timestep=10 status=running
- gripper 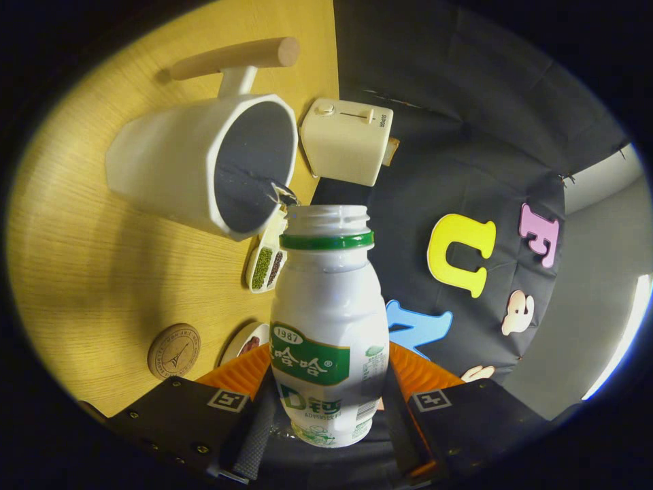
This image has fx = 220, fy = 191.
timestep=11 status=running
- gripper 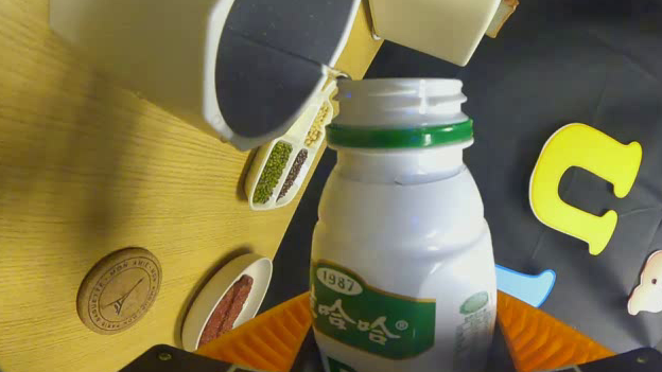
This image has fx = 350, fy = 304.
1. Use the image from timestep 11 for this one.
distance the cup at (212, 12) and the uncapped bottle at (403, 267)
8.0 cm.
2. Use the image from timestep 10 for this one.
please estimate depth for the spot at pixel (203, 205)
7.8 cm.
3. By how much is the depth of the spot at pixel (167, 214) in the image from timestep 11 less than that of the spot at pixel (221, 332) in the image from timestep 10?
5.2 cm.
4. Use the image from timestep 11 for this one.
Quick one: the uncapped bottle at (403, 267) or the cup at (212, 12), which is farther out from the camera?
The uncapped bottle.
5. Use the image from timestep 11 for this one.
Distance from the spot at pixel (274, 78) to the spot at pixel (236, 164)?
26.4 cm.
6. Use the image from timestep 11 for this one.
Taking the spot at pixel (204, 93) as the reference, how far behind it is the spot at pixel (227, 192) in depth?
31.7 cm.
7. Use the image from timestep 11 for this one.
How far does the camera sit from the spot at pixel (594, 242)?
72.4 cm.
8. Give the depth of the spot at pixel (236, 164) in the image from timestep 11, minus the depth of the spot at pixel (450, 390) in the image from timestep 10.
31.8 cm.
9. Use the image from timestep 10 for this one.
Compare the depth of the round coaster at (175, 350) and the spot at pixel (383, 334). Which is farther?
The round coaster at (175, 350).
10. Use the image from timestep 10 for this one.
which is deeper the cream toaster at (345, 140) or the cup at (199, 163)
The cream toaster.
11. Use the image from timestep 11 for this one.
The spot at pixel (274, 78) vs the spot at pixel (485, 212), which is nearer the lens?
The spot at pixel (274, 78).
